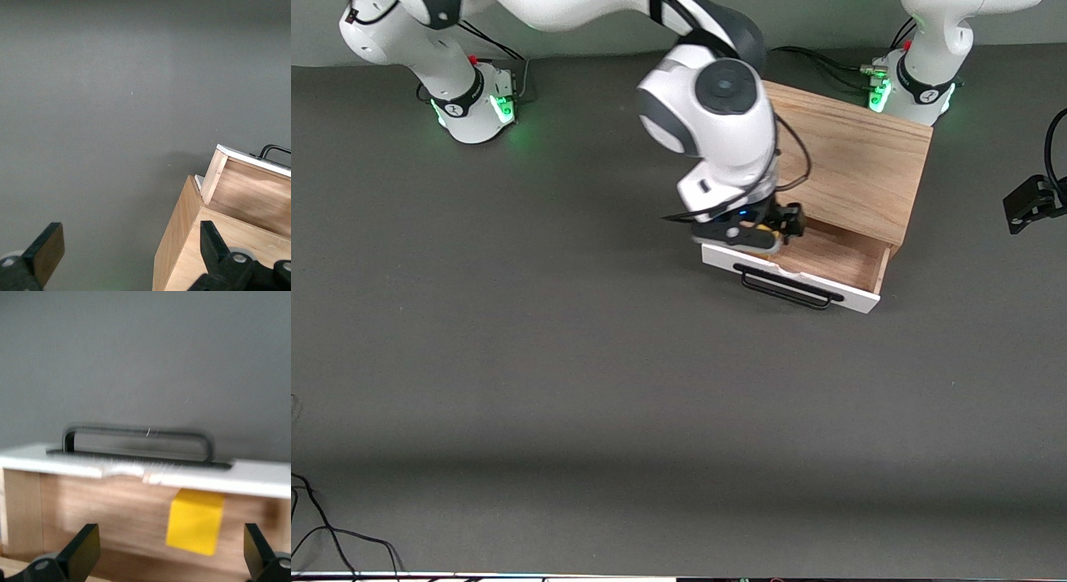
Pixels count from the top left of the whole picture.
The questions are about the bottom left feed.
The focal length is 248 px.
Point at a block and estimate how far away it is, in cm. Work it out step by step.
Location: (195, 521)
Edge pixels: (168, 517), (221, 526)
Size in the image = √((221 - 168)² + (526 - 517)²) = 54 px
Physical size ≈ 5.1 cm
Distance from the camera = focal length × physical size / size in the image = 248 × 5.1 / 54 = 23.4 cm
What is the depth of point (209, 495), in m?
0.263
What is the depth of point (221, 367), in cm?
36.6
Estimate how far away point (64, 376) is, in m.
0.414
